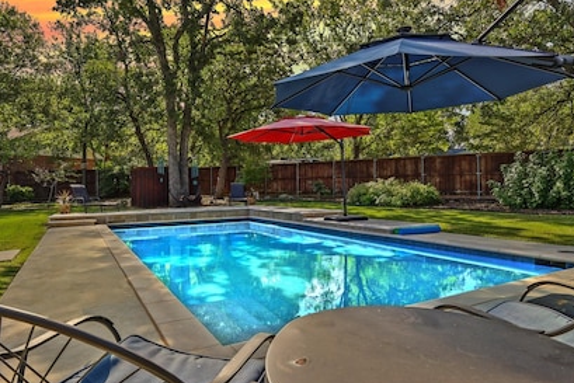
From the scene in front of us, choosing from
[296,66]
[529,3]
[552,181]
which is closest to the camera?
[552,181]

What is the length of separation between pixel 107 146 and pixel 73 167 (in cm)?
240

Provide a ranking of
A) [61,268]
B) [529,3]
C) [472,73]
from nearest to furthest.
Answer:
[472,73]
[61,268]
[529,3]

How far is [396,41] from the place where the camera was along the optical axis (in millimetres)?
3429

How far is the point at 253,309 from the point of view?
498 centimetres

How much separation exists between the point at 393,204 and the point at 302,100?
9.95 meters

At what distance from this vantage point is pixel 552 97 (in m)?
15.7

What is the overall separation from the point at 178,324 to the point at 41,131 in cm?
2207

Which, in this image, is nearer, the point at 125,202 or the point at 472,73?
the point at 472,73

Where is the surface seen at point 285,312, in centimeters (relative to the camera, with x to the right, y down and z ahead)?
(-1, 132, 484)

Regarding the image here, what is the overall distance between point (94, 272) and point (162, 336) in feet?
8.53

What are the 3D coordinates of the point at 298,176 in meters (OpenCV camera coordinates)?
(0.58, -0.76, 21.69)

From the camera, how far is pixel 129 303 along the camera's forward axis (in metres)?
3.99

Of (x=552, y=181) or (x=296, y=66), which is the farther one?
(x=296, y=66)

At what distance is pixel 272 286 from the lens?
598 cm

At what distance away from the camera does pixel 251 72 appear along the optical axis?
18193mm

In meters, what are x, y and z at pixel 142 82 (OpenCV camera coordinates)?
(-4.80, -3.66, 14.87)

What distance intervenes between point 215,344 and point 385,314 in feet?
5.09

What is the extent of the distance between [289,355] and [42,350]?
230 centimetres

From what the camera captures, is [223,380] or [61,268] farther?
[61,268]

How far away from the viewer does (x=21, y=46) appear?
21.0 meters

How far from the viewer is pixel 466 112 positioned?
21.2 metres

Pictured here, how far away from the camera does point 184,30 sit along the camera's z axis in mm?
14681
